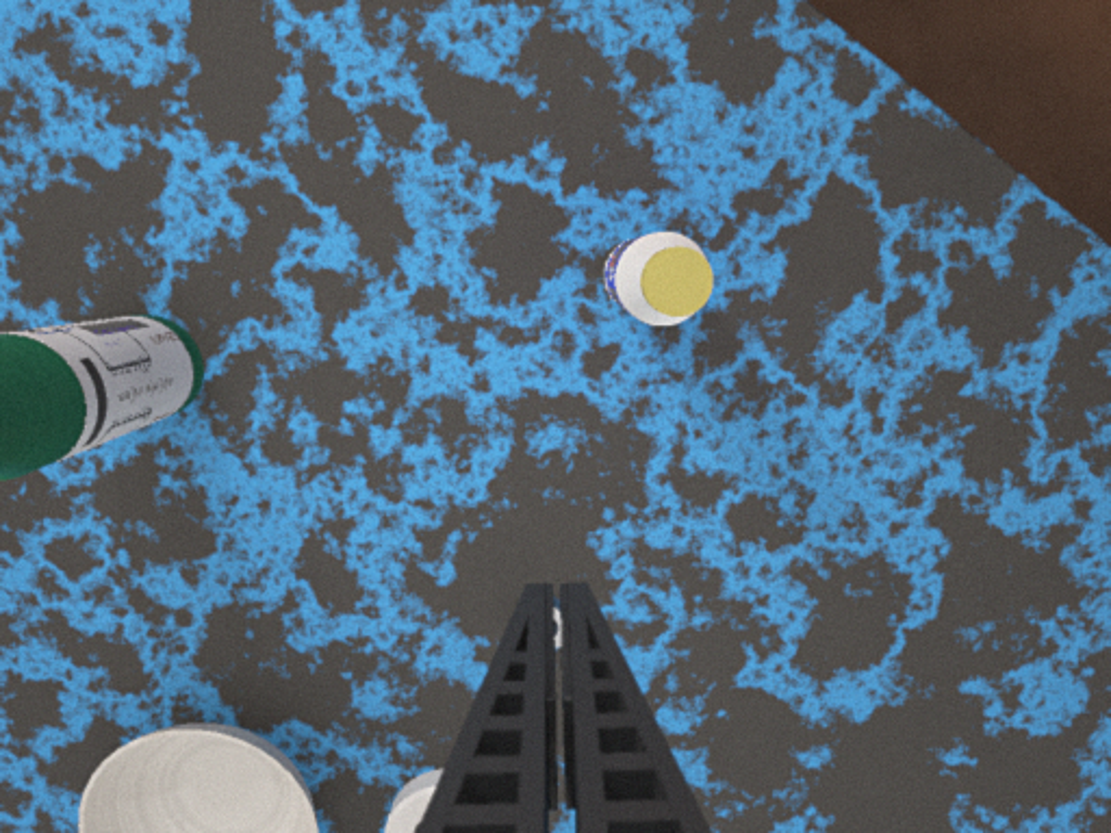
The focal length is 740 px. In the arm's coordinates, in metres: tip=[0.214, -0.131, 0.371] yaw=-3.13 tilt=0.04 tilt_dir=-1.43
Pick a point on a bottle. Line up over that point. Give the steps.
Bottle: at (662, 278)
Spot straight below the gripper: (554, 360)
Error right in the image ≈ 0.048 m
Error up in the image ≈ 0.053 m
Image right, in the arm's axes = (cos(yaw), sin(yaw)) = (cos(-3.13), sin(-3.13)) = (-1.000, -0.012)
Image up, in the arm's axes = (-sin(yaw), cos(yaw)) = (0.012, -1.000)
Move = error right * image right + error up * image up = 0.048 * (-1.000, -0.012) + 0.053 * (0.012, -1.000) = (-0.047, -0.054) m
New position = tip + move = (0.214, -0.131) + (-0.047, -0.054) = (0.167, -0.185) m
Length of the move = sqrt((-0.047)^2 + (-0.054)^2) = 0.072 m
Lined up already (within 0.02 m)? 0.072 >= 0.02, so no
